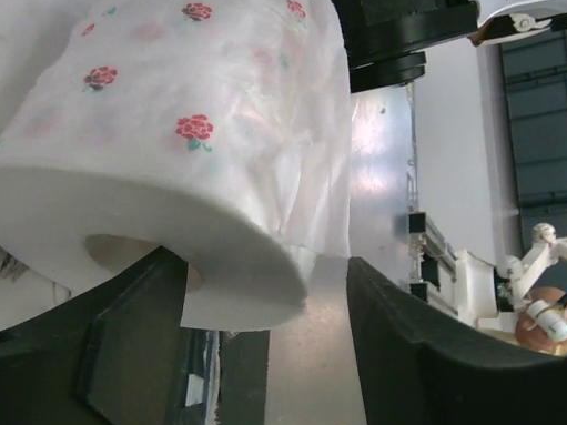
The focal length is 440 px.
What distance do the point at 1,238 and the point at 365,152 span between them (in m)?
0.446

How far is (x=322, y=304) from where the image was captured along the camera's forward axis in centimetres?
38.5

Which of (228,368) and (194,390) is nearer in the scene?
(194,390)

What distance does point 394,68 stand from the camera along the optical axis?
22.5cm

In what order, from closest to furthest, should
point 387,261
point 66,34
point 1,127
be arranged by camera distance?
1. point 1,127
2. point 66,34
3. point 387,261

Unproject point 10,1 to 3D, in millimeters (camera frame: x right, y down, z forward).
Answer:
(-108, -83, 170)

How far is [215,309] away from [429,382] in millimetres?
109

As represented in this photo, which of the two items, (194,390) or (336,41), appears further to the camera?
(194,390)

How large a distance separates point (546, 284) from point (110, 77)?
107.2 cm

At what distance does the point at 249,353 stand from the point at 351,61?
0.187 meters

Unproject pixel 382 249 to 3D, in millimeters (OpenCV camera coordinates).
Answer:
(126, 47, 555)

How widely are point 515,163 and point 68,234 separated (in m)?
2.180

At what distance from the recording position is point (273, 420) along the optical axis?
0.299 meters

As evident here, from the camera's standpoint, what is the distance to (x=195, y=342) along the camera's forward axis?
0.790ft

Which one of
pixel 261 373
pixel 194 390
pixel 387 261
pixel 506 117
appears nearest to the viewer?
pixel 194 390

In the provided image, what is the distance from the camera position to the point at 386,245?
22.47 inches

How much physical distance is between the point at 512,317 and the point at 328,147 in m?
0.902

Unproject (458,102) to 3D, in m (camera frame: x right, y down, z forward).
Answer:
(0.870, -0.545, 2.148)

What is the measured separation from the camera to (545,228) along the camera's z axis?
1023 millimetres

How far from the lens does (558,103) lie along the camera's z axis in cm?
198.7

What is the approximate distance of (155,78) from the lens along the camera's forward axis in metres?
0.117

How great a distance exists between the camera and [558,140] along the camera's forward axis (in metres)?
1.948

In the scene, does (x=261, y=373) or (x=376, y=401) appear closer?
(x=376, y=401)
